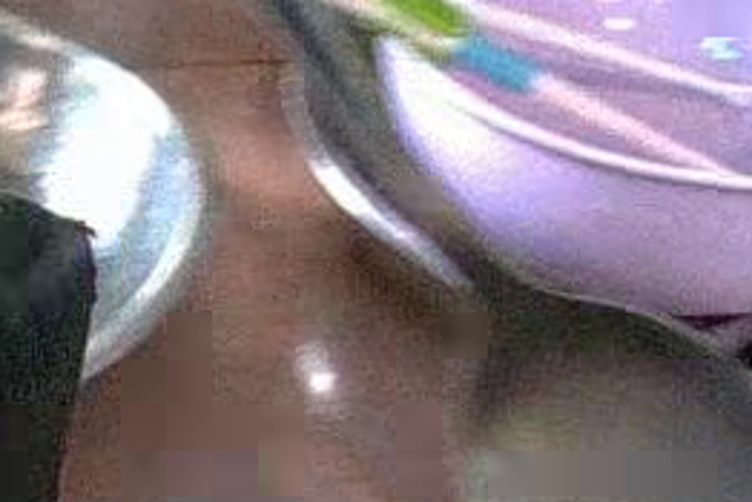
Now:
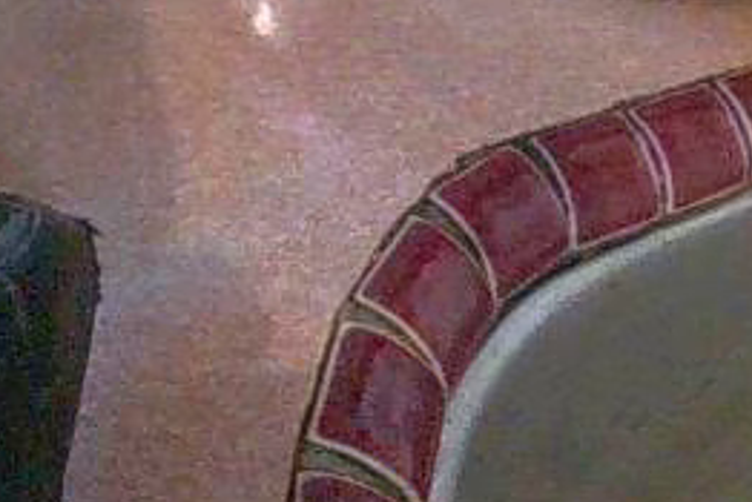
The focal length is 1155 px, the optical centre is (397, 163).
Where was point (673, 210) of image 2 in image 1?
out of view
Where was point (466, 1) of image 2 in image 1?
hidden
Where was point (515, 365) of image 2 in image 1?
out of view
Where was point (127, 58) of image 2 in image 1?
[187, 436]
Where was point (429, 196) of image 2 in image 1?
out of view
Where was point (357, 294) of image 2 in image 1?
out of view
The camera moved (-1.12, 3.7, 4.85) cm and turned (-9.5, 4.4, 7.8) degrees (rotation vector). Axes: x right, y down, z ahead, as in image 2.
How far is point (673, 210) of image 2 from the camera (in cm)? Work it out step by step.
Match in image 1: out of view, so can't triangulate
Depth by eye ≈ 17.9 cm
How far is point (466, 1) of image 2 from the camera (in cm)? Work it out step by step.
Match in image 1: hidden, so can't triangulate
Depth by eye ≈ 19.9 cm
